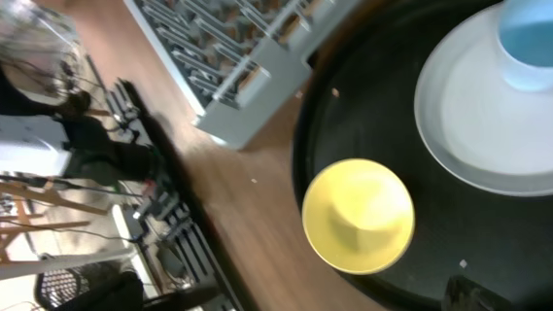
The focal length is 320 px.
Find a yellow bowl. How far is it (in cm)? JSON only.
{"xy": [357, 205], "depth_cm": 37.6}
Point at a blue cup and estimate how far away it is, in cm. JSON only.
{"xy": [551, 29], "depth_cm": 27.3}
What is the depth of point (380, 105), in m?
0.377
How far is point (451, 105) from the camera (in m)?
0.338
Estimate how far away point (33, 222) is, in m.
2.096
